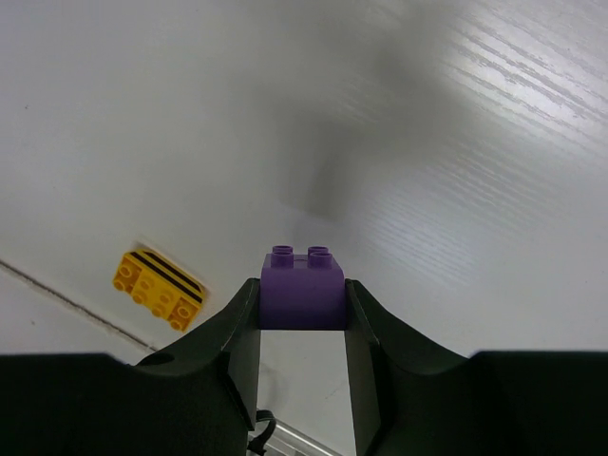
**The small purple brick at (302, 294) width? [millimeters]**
Approximately 30 millimeters.

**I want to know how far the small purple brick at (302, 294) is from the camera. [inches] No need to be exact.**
Approximately 5 inches.

